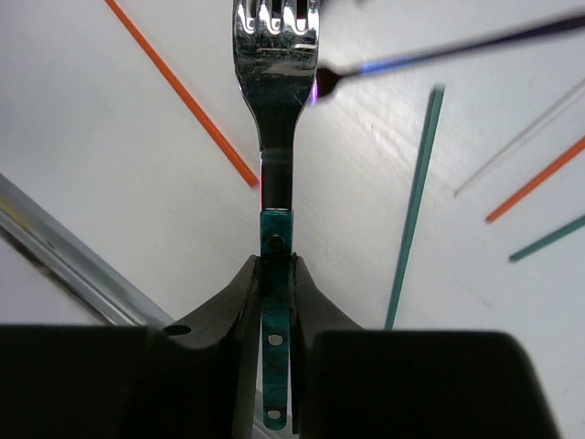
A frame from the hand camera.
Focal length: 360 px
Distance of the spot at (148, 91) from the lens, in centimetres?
approximately 25.8 cm
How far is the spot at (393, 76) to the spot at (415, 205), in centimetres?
approximately 8.7 cm
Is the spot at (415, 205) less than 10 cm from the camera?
no
